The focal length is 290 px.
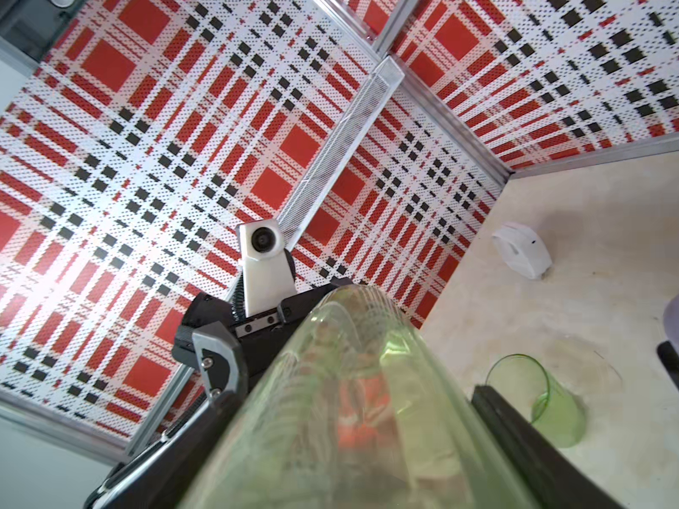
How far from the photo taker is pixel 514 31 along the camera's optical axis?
0.47 m

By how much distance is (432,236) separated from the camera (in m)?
0.77

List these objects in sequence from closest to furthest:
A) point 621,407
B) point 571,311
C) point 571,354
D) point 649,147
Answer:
point 621,407, point 571,354, point 571,311, point 649,147

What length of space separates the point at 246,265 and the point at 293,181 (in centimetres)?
45.2

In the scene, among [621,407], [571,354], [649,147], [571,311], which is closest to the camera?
[621,407]

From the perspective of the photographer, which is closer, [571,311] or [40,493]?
[571,311]

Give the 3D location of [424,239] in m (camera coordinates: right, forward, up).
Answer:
(0.235, 0.769, 0.040)

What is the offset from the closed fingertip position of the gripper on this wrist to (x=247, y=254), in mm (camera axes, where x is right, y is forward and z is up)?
(-86, 163, 49)

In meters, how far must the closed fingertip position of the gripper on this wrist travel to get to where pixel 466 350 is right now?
0.53

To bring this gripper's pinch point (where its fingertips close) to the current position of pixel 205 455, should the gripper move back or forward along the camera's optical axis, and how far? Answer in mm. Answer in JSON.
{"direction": "back", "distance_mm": 30}

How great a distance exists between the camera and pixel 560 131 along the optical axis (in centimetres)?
57.4

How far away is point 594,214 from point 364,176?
0.47 m

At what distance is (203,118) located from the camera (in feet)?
2.07

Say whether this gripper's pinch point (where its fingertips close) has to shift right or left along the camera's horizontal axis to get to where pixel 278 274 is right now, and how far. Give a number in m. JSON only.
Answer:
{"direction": "left", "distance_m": 0.062}

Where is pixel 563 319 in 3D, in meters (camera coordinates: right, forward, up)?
(0.343, 0.417, -0.093)

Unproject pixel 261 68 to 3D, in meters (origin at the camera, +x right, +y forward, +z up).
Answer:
(-0.174, 0.646, 0.391)

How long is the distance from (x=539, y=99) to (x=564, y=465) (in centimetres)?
68.2

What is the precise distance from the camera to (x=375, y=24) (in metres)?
0.63

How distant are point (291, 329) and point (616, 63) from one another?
607mm

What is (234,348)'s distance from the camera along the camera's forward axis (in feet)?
0.59

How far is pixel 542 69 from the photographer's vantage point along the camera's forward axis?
489 mm

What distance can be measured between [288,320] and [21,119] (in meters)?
0.70

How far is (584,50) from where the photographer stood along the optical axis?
42.5 centimetres

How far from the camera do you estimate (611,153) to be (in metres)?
0.52

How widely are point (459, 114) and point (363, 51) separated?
28.0 centimetres

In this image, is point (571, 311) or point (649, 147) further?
point (649, 147)

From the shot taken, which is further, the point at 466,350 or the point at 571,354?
the point at 466,350
